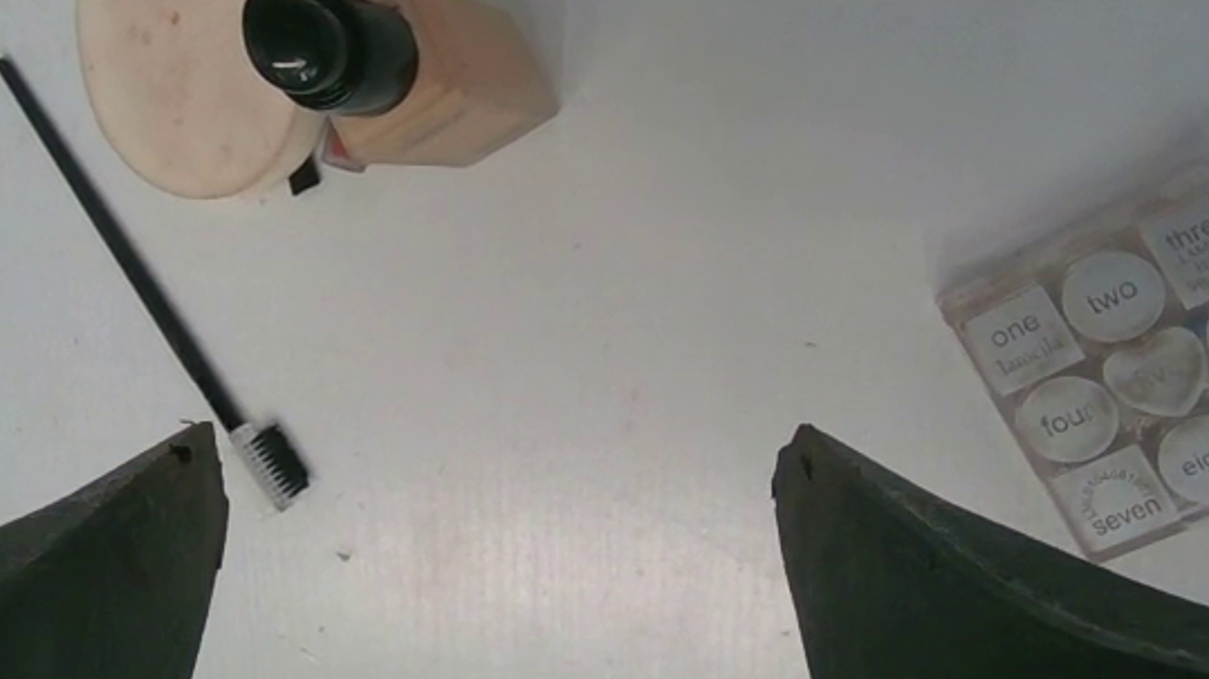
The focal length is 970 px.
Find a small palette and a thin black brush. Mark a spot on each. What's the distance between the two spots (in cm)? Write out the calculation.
Small palette: pixel (1185, 400), depth ≈ 20.9 cm
Thin black brush: pixel (268, 453), depth ≈ 30.2 cm
Offset across the image ≈ 22.4 cm
Depth offset = 30.2 - 20.9 = 9.3 cm
Total distance = √(offset across the image² + depth offset²) = √(22.4² + 9.3²) = 24.3 cm
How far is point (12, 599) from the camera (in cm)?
8.4
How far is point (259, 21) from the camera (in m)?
0.174
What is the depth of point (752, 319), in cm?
24.9
